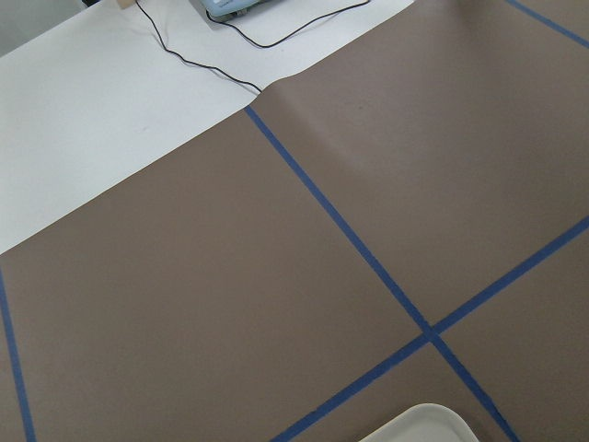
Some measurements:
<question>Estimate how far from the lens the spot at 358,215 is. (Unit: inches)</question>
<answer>Roughly 18.9 inches.</answer>
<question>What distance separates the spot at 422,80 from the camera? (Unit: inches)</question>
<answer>21.8 inches or so.</answer>
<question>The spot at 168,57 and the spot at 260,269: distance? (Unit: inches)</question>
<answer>The distance is about 21.6 inches.</answer>
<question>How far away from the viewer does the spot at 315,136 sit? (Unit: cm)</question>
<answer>It's about 54.1 centimeters away.</answer>
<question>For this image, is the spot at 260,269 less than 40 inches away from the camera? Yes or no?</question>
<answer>Yes</answer>
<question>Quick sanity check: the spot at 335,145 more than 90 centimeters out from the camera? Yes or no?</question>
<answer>No</answer>
